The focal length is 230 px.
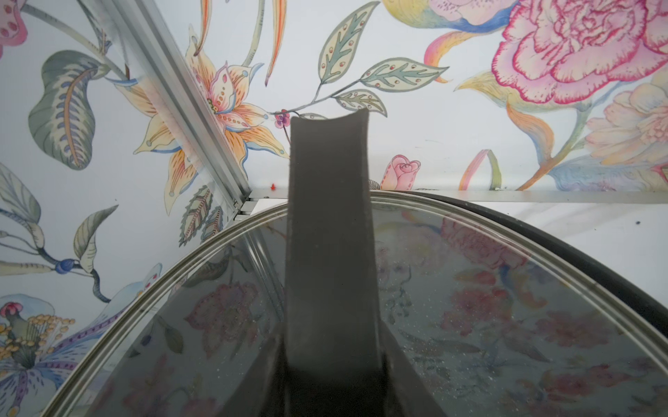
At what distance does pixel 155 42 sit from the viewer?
10.44 inches

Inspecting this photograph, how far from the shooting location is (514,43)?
22.1 centimetres

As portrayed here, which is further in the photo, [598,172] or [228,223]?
[228,223]

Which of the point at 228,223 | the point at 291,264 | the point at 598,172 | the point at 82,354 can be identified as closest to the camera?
the point at 291,264

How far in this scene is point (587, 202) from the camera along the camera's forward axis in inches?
10.30

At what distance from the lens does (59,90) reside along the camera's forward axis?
21.1 centimetres

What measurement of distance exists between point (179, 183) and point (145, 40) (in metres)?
0.158

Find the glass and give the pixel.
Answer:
(469, 307)

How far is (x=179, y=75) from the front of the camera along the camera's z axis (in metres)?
0.290

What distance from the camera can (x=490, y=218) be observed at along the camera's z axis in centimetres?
16.3

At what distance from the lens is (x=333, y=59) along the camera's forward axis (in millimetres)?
260

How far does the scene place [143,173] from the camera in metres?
0.281

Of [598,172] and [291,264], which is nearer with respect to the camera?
[291,264]

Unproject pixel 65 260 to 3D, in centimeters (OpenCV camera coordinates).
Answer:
(-24.7, 5.0, 21.8)

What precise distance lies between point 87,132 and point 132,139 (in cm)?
4.0

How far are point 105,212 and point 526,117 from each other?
464mm

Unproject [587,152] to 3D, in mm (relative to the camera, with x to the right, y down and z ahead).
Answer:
(293, -54, 267)

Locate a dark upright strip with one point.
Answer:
(329, 252)

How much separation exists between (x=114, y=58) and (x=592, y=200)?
0.544 meters
